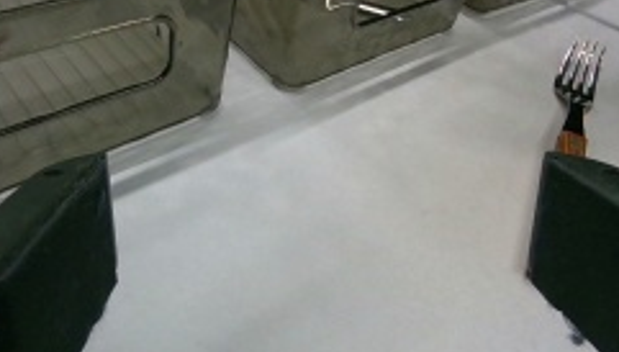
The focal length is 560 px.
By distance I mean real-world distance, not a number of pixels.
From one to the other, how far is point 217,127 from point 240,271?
0.254 ft

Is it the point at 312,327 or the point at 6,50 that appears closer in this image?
the point at 6,50

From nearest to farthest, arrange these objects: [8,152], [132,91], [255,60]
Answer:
[8,152] < [132,91] < [255,60]

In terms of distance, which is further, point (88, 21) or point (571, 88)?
point (571, 88)

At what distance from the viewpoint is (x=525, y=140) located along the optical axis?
0.304 metres

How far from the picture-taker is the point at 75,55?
0.265m

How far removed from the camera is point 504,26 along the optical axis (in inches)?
15.26

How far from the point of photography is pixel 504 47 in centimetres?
36.8

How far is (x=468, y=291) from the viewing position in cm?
22.7

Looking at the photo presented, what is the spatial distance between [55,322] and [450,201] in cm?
20.9

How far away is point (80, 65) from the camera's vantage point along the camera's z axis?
10.31 inches

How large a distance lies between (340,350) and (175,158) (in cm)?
10.5

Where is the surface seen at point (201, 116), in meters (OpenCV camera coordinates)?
(-0.051, -0.028, 0.260)

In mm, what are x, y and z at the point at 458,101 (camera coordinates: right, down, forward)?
(83, -42, 315)

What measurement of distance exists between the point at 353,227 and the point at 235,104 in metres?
0.086

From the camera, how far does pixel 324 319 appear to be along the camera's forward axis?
0.667 ft

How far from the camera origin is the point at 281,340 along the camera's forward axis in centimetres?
19.4

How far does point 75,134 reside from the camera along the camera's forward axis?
21.0 centimetres

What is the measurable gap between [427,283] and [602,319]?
14.2cm

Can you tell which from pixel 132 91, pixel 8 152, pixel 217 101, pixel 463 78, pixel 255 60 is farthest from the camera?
pixel 463 78

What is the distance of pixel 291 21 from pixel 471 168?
113 mm

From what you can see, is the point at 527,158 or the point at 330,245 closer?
the point at 330,245

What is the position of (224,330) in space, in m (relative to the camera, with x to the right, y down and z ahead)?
(-0.029, 0.052, 0.191)
